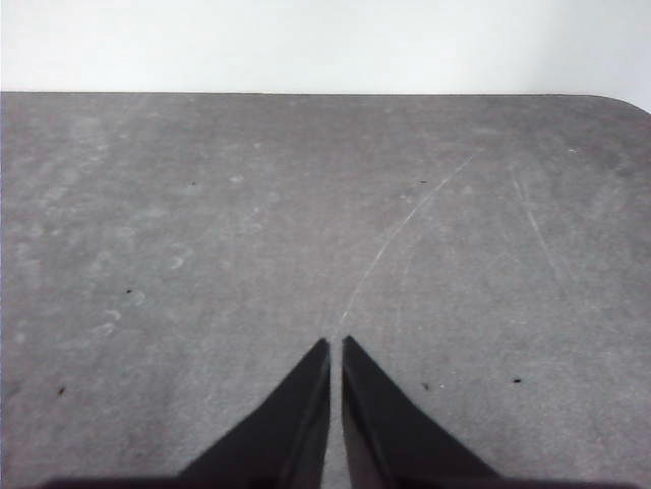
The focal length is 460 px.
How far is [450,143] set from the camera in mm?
553

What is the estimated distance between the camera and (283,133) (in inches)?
21.86

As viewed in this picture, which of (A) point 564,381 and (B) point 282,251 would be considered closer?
(A) point 564,381

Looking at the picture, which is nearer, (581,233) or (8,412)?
(8,412)

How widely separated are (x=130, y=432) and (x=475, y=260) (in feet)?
0.85

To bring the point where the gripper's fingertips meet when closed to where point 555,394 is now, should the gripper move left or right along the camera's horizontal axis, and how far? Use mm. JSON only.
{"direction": "right", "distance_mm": 122}

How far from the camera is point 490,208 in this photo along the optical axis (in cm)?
42.6

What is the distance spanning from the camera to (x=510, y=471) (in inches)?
8.55

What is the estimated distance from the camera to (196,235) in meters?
0.37

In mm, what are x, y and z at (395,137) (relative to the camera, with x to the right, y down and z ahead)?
(75, -130, 562)

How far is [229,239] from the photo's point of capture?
367 mm

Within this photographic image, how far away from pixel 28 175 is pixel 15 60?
0.972 feet

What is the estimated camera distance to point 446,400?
9.79 inches

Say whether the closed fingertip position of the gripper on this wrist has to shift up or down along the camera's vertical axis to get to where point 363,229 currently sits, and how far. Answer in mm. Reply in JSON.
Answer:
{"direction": "up", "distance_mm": 41}

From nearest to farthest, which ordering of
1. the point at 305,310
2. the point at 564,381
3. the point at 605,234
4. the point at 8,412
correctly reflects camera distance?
the point at 8,412 < the point at 564,381 < the point at 305,310 < the point at 605,234

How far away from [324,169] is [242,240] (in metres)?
0.15

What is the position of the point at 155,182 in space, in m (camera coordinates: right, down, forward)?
(-0.171, -0.058, 0.441)

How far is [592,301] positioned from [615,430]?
10.7 cm

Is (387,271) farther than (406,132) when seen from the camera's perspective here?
No

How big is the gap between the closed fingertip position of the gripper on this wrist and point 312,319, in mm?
175

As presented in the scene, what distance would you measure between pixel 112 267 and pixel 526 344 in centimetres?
28.7

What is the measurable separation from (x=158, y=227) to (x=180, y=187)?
70 mm

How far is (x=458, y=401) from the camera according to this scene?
0.815ft

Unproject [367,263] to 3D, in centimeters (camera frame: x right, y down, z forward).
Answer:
(2.6, 1.5, 34.7)

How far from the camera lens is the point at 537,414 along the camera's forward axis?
244 millimetres

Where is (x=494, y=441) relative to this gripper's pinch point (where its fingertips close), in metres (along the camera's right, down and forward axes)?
(0.079, 0.069, 0.107)

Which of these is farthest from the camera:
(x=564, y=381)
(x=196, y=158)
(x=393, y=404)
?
(x=196, y=158)
